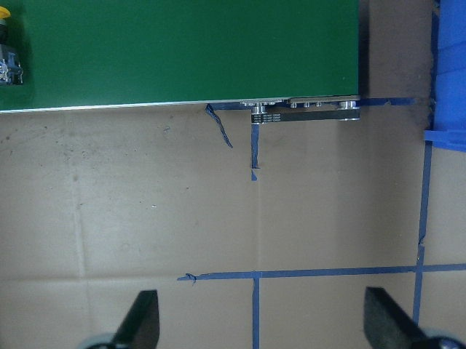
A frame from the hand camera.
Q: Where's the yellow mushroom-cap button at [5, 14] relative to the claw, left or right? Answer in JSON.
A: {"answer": "left"}
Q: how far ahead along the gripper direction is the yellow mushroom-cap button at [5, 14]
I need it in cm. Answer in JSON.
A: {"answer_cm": 22.2}
